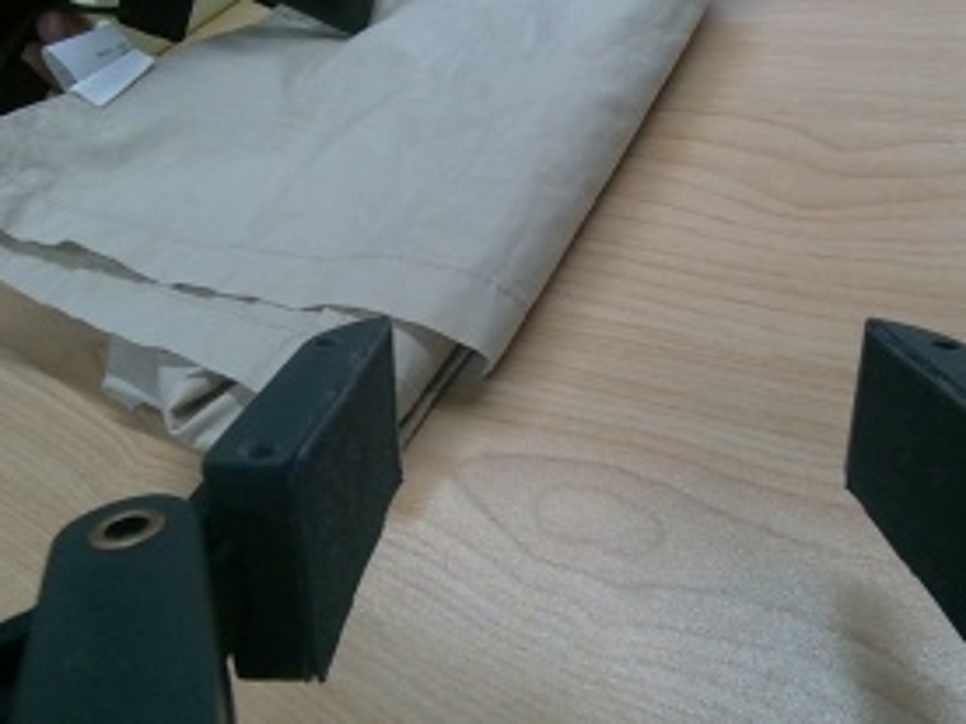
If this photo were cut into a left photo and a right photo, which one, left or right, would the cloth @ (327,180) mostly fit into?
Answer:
Left
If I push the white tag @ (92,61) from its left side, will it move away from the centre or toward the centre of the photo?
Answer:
Toward the centre
